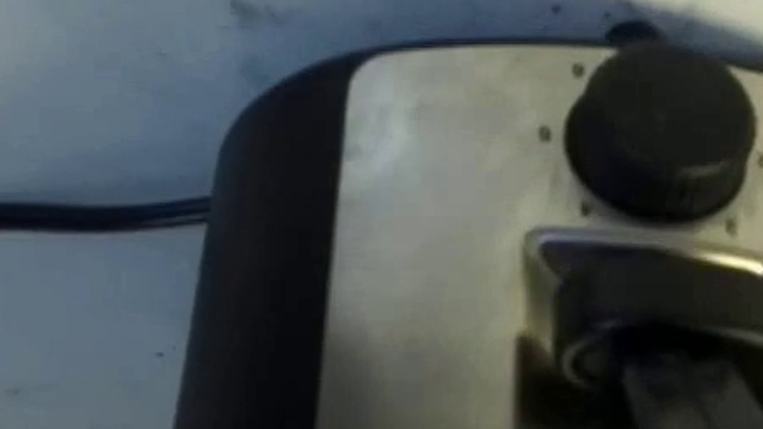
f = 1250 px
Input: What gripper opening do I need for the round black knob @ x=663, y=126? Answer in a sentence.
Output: The round black knob @ x=663, y=126 is approximately 2.8 cm in width.
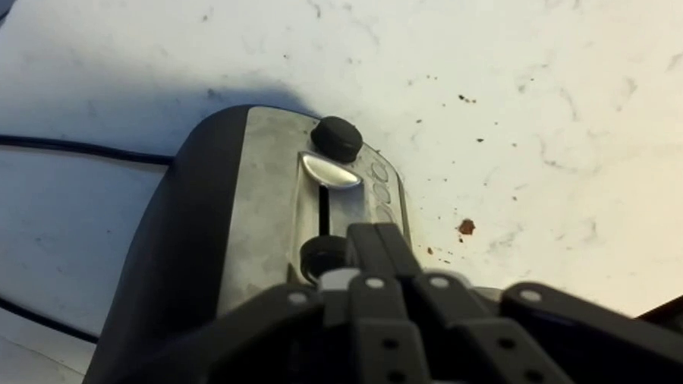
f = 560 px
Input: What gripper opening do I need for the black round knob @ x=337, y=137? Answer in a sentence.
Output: The black round knob @ x=337, y=137 is approximately 2.7 cm in width.
